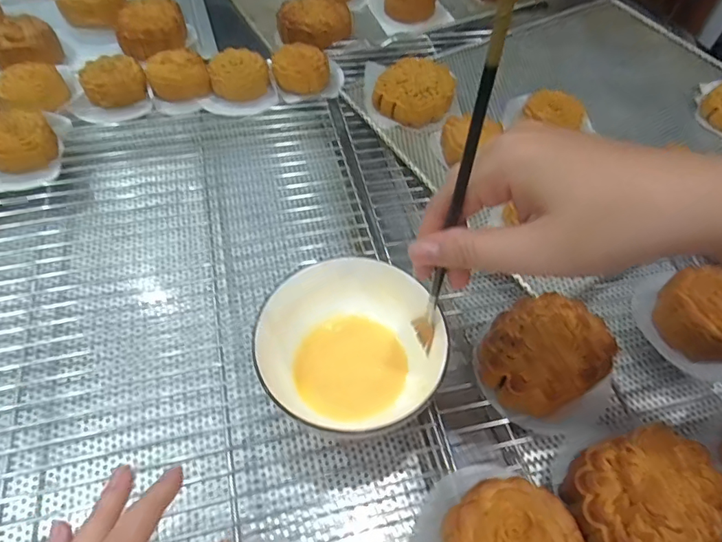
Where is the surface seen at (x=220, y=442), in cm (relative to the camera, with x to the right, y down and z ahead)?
(-9.7, 11.9, 33.3)

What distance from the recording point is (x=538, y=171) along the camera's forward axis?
0.192 m

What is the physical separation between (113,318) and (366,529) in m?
0.252

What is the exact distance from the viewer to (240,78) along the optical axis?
1.639 feet

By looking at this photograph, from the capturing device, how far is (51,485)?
31.3cm

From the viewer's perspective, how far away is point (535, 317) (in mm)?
329

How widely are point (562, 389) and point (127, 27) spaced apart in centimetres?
59.3

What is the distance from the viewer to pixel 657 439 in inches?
11.02

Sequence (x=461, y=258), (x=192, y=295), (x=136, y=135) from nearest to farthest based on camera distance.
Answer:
(x=461, y=258) < (x=192, y=295) < (x=136, y=135)

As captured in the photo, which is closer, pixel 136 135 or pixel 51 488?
pixel 51 488

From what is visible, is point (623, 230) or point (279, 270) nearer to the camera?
point (623, 230)

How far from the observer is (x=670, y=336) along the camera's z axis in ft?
1.168

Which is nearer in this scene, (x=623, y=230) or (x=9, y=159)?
(x=623, y=230)

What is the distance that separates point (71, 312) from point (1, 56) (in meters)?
0.344

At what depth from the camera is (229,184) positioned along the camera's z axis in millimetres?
472

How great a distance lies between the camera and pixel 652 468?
269mm

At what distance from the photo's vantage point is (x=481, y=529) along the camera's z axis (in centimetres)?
24.9

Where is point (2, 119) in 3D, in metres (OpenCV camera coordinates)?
(-0.312, -0.132, 0.424)

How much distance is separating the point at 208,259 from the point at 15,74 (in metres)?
0.270

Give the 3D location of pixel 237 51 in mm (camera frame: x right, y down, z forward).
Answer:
(-129, -229, 506)

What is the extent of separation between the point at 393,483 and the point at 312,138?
330mm

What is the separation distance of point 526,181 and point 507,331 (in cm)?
15.2

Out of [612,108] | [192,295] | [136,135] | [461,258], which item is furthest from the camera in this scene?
[612,108]
